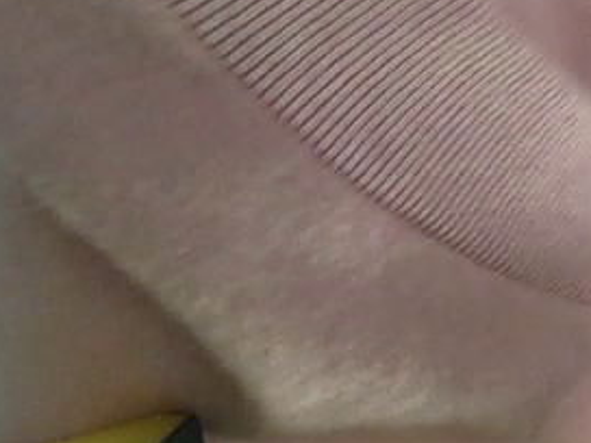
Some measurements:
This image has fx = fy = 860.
<question>I need the actual distance from pixel [94, 404] to pixel [192, 383], not the on-screen one. (in inches)</question>
<answer>0.4</answer>
<question>What's the depth of pixel [164, 326] in this frame? (in inches)</question>
<answer>3.8</answer>
<question>What distance is there between pixel [313, 350] and pixel [164, 326]? (in inches)</question>
<answer>0.6</answer>
<question>What's the z-distance of pixel [14, 187] from the camera? (in inches)</question>
<answer>3.7</answer>
<question>Give the depth of pixel [3, 307] relative to the camera. (in inches)</question>
<answer>3.8</answer>
<question>Compute the depth of pixel [94, 404] in camera coordinates. (in inches)</question>
<answer>3.8</answer>
<question>Camera-to-pixel [313, 350] range? (in inches)</question>
<answer>3.7</answer>
<question>What's the z-distance of pixel [192, 383] from the camera? (in inches)</question>
<answer>3.9</answer>
